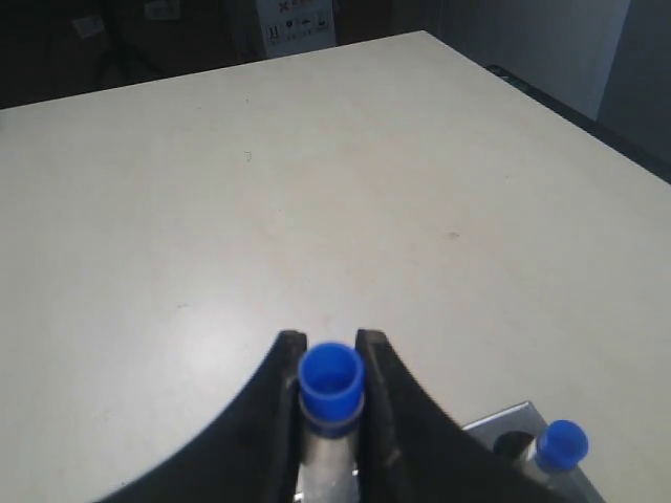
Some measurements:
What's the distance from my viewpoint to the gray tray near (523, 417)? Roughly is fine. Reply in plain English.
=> From the viewpoint of this photo, the gray tray near (523, 417) is 0.19 meters away.
